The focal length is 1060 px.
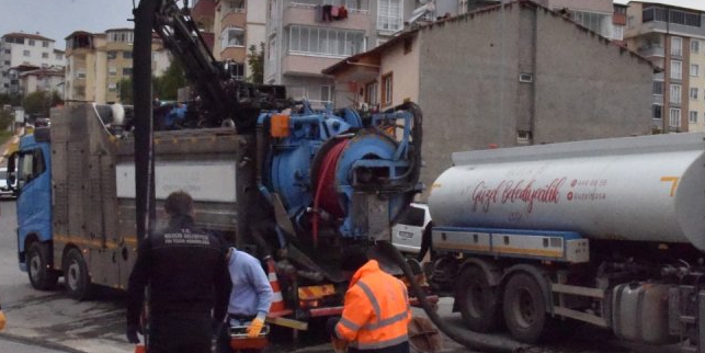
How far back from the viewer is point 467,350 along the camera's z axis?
12847mm

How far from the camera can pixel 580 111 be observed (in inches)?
1556

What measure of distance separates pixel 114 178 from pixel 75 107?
188cm

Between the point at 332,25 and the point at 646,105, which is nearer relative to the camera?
the point at 646,105

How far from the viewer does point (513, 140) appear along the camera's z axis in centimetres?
3738

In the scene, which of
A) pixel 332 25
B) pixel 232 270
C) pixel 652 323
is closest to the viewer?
pixel 232 270

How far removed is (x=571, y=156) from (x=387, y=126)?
7.67 feet

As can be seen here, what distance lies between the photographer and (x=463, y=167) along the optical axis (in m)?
15.0

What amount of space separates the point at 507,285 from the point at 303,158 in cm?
308

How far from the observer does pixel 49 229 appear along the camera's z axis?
19.0m

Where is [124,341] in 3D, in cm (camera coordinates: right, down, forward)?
(-297, 215, 1396)

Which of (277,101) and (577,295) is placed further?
(277,101)

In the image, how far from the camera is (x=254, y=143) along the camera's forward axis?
539 inches

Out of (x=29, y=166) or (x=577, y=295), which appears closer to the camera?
(x=577, y=295)

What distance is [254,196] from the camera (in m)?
13.6

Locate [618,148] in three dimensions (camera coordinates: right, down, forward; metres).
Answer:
(3.05, -0.32, 12.05)

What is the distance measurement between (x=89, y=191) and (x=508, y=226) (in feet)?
23.5

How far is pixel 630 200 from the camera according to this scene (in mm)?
11330

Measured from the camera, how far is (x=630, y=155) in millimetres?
11772

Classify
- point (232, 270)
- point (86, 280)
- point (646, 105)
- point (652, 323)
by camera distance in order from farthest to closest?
1. point (646, 105)
2. point (86, 280)
3. point (652, 323)
4. point (232, 270)

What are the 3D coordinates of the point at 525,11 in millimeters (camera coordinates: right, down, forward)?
(6304, -5988, 38652)

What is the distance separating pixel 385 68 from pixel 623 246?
94.7ft

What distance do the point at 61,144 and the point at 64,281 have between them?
2490mm
